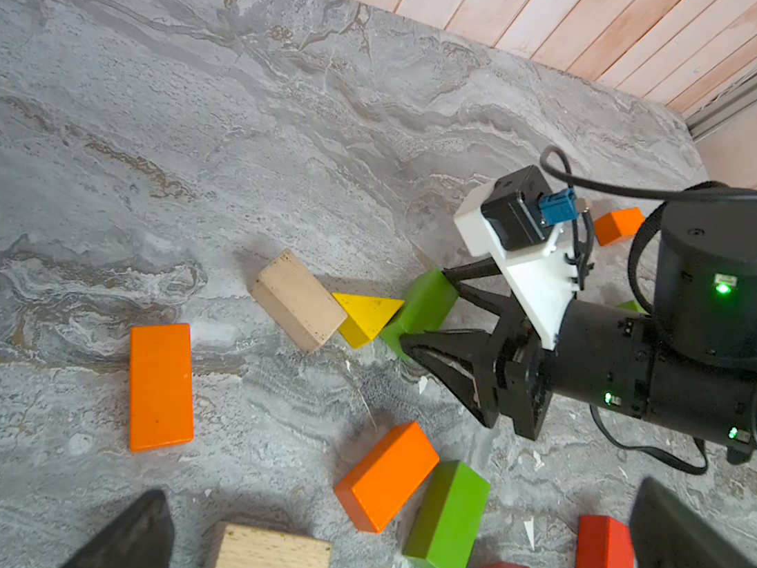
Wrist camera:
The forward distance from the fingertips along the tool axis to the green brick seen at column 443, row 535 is 4.5 in.
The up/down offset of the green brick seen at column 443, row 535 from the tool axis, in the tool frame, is 7.6 in down.
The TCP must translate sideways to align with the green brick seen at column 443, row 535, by 1.0 in right.
